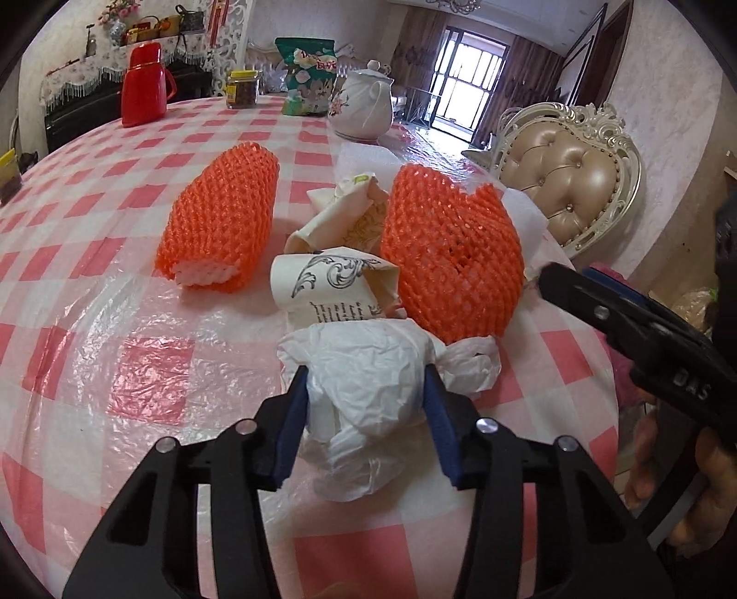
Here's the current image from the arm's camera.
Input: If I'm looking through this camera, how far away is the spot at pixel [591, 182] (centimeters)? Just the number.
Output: 48.7
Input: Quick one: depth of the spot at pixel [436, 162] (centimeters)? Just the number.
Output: 49.7
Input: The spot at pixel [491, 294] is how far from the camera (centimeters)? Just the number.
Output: 15.5
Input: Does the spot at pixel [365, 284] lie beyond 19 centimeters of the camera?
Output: No
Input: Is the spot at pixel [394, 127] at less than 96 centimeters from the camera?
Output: Yes
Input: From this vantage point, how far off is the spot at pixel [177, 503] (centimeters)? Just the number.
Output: 4.5
